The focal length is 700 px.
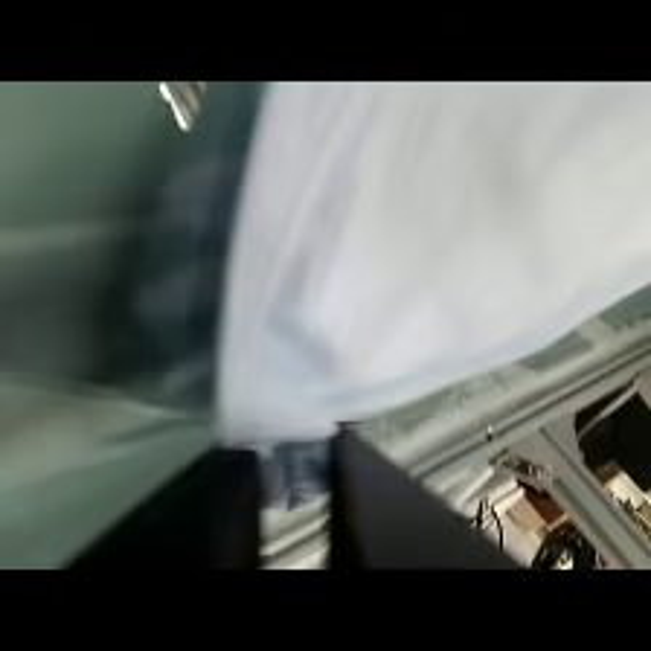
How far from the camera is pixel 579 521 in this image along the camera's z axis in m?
0.43

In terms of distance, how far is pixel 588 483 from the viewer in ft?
1.43

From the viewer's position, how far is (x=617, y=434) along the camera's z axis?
2.160ft

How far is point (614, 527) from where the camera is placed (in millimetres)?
425

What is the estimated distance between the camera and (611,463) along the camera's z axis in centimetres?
66.7

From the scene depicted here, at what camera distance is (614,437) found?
2.165 feet

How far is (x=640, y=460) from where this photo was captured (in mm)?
652
